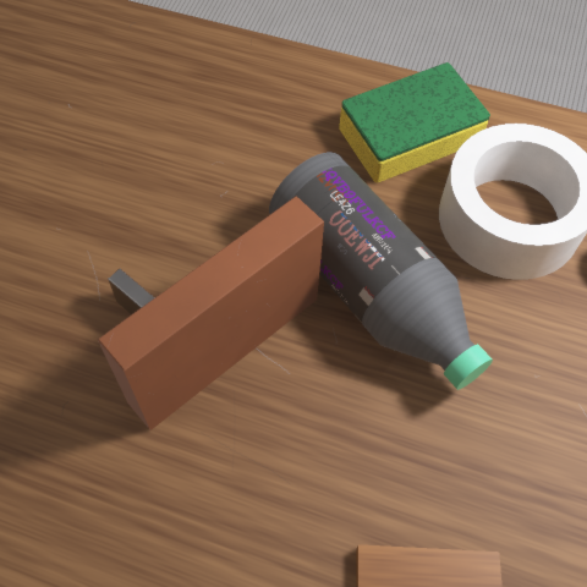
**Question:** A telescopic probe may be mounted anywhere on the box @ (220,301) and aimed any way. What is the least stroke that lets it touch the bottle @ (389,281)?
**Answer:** 0.4 centimeters

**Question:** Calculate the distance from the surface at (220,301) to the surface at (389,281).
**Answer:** 11.7 centimeters

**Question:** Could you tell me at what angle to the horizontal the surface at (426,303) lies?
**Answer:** 32°

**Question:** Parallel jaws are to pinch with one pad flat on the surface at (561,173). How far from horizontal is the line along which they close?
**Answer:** 0°

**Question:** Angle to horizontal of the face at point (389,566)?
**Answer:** 0°

